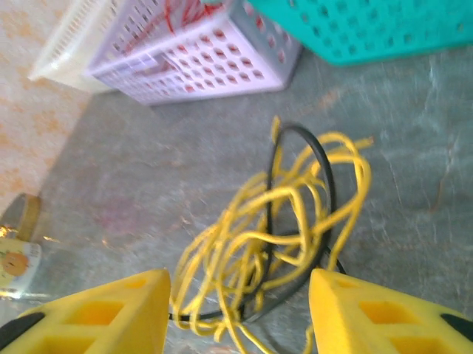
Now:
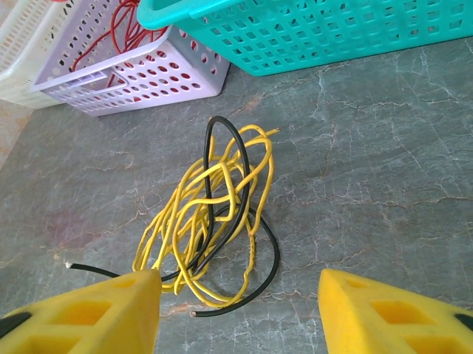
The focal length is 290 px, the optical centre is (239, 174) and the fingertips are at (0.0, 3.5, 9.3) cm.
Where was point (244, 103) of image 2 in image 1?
[317, 100]
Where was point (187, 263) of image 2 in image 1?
[233, 303]
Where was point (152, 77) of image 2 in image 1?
[207, 62]
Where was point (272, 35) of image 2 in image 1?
[373, 6]
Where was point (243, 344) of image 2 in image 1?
out of view
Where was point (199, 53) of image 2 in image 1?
[265, 34]
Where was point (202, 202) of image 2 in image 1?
[259, 236]
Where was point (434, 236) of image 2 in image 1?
out of view
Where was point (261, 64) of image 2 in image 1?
[346, 48]
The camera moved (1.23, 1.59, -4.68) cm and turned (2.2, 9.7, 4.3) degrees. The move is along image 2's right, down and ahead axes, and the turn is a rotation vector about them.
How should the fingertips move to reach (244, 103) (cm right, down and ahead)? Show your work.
In image 1: (317, 100)
Lens distortion: small
With the camera's turn undone = (317, 100) rotated by (-2.2, -9.7, -4.3) degrees = (261, 110)
Shift in x = 261 - 244 = 17 px
Pixels from centre = 261 - 239 = 22 px
Depth = (focal length * move right - pixels from centre * move ahead) / shift = (290 * 1.23 - 22 * (-4.68)) / 17 = (356.7 - (-102.96)) / 17 = 459.66 / 17 = 27.0 cm
Right of the camera = (x - centre x) * depth / focal length = (244 - 239) * 27.0 / 290 = 0.5 cm
Down from the camera = (y - centre y) * depth / focal length = (103 - 174) * 27.0 / 290 = -6.6 cm
Offset = (right, down, depth) - fingertips = (0.5, -6.6, 27.0) - (0.0, 3.5, 9.3) = (0.5, -10.1, 17.7) cm
Between the fingers? no
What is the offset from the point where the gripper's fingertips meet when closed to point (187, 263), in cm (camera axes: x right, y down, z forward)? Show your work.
In image 1: (233, 303)
Lens distortion: small
With the camera's turn undone = (233, 303) rotated by (-2.2, -9.7, -4.3) degrees = (193, 321)
Shift in y = 321 - 263 = 58 px
Pixels from centre = 321 - 174 = 147 px
Depth = (focal length * move down - pixels from centre * move ahead) / shift = (290 * 1.59 - 147 * (-4.68)) / 58 = (461.1 - (-687.96)) / 58 = 1149.06 / 58 = 19.8 cm
Right of the camera = (x - centre x) * depth / focal length = (187 - 239) * 19.8 / 290 = -3.6 cm
Down from the camera = (y - centre y) * depth / focal length = (263 - 174) * 19.8 / 290 = 6.1 cm
Offset = (right, down, depth) - fingertips = (-3.6, 6.1, 19.8) - (0.0, 3.5, 9.3) = (-3.6, 2.6, 10.5) cm
Between the fingers? no
